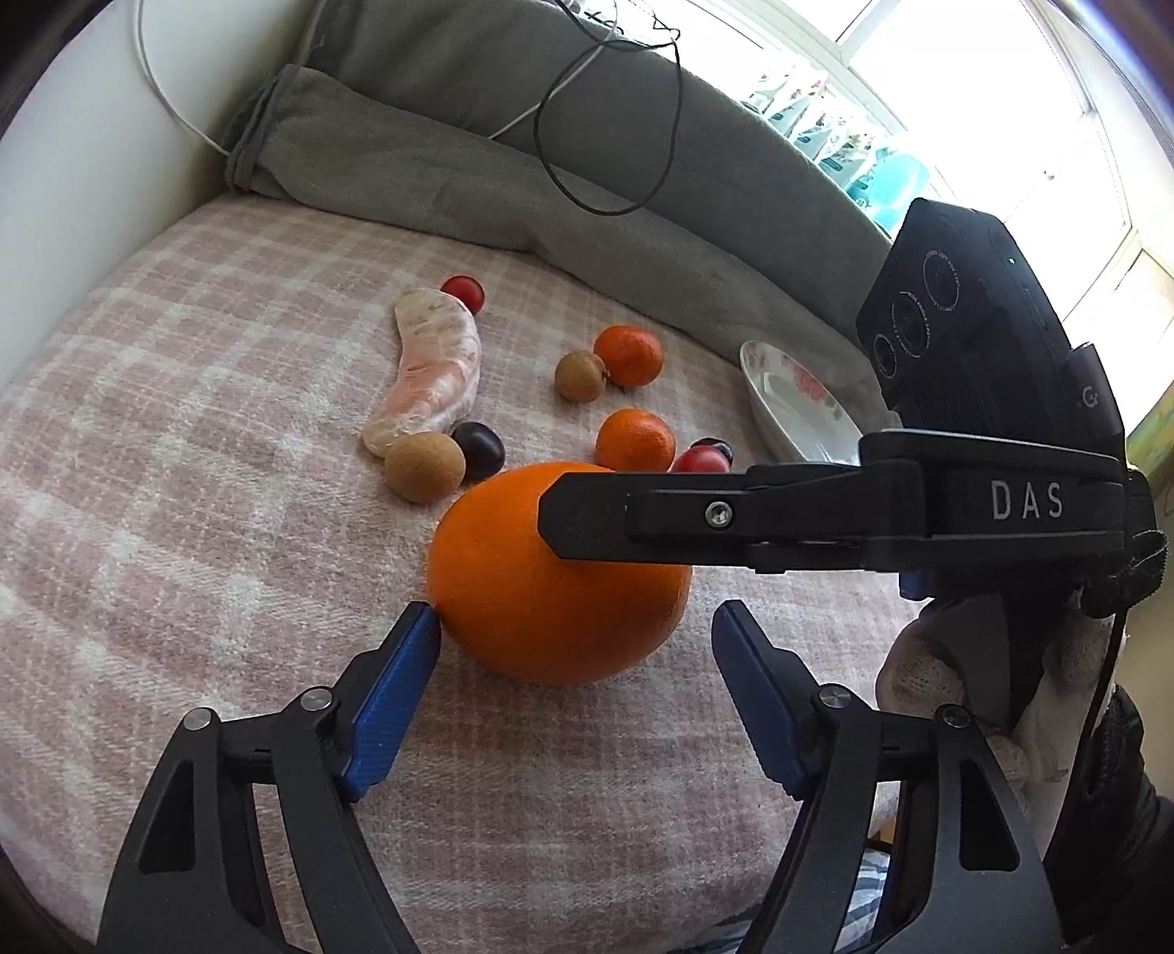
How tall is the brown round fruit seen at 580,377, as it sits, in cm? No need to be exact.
2 cm

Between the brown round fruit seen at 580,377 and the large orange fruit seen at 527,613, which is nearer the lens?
the large orange fruit

